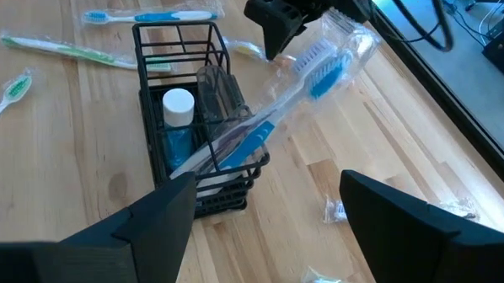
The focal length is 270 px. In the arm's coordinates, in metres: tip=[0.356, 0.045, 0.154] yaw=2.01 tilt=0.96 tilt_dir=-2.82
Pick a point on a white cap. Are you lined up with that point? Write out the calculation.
White cap: at (176, 121)
Spot straight below the gripper: (228, 255)
Error right in the image: about -0.052 m
Error up in the image: about 0.073 m
Image right, in the arm's axes = (cos(yaw), sin(yaw)) = (cos(2.01), sin(2.01)) = (-0.425, 0.905)
Image up, in the arm's axes = (-sin(yaw), cos(yaw)) = (-0.905, -0.425)
Move = error right * image right + error up * image up = -0.052 * (-0.425, 0.905) + 0.073 * (-0.905, -0.425) = (-0.044, -0.078) m
Target = tip + move = (0.356, 0.045) + (-0.044, -0.078) = (0.312, -0.033) m
Length of the move = sqrt((-0.044)^2 + (-0.078)^2) = 0.090 m
Lined up (within 0.02 m)? 0.090 >= 0.02, so no
